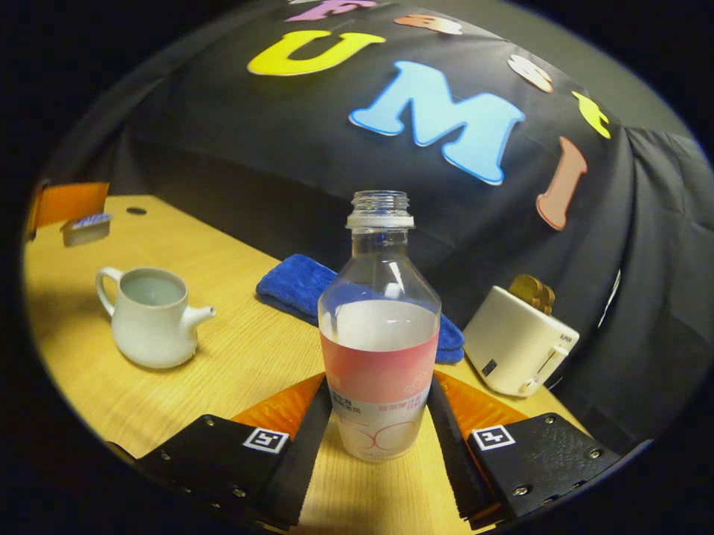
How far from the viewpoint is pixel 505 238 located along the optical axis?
466 mm

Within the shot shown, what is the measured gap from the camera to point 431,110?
1.304 ft

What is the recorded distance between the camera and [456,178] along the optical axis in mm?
436

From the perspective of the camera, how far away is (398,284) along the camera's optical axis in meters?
0.09

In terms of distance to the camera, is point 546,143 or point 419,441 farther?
point 546,143

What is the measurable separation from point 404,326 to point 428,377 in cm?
4.1

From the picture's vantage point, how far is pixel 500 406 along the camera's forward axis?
0.255ft

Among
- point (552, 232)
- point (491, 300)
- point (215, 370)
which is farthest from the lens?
point (552, 232)

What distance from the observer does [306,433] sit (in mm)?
73

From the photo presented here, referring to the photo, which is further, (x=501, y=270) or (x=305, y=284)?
(x=501, y=270)

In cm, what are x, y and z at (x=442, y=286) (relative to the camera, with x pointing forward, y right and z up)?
(49.3, 18.8, -4.7)

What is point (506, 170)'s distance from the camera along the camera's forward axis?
1.401ft

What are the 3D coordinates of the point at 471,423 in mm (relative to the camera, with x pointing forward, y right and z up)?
(70, 47, -76)

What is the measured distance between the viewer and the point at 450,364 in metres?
0.35

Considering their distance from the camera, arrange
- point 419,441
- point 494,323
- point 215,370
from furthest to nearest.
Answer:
point 494,323
point 215,370
point 419,441

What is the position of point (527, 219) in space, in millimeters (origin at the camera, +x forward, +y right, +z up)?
(455, 411, 138)

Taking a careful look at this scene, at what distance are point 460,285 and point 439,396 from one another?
43.7 cm

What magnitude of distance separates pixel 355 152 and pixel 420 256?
0.919 ft

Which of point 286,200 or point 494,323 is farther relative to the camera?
point 286,200

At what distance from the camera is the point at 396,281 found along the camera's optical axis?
9.3 cm

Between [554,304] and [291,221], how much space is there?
0.75m

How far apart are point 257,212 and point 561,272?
813 millimetres

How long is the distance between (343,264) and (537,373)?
434 millimetres
